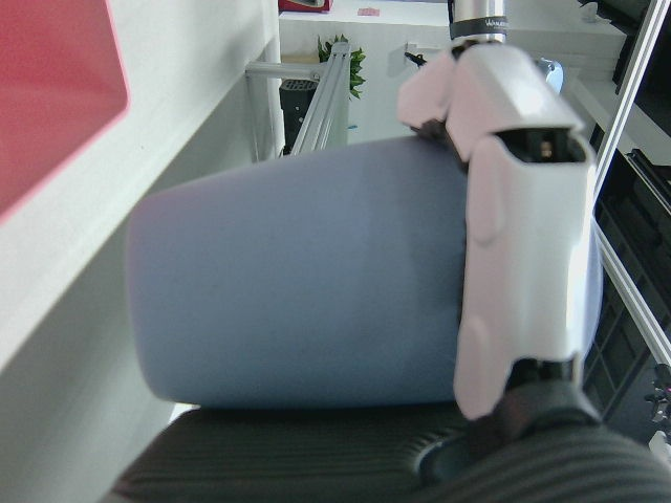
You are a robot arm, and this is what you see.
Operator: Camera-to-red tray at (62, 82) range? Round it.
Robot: 0.34 metres
